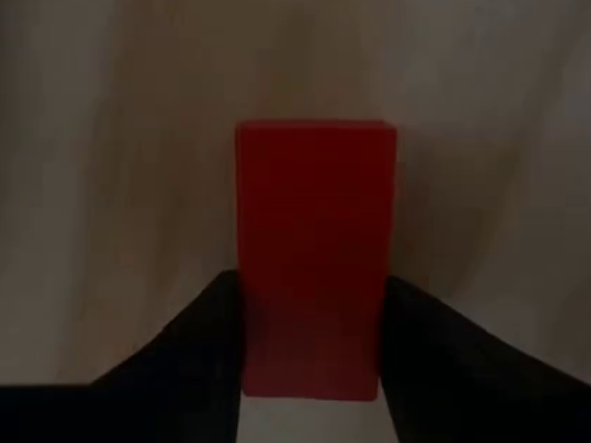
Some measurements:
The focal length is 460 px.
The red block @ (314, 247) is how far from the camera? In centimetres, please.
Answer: 8.7 centimetres
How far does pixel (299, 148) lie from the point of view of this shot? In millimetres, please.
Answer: 81 millimetres
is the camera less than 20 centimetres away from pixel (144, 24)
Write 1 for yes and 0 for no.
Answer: 1
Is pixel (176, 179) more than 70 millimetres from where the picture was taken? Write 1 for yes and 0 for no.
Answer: 1
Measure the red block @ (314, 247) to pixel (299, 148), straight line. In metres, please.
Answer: 0.019 metres
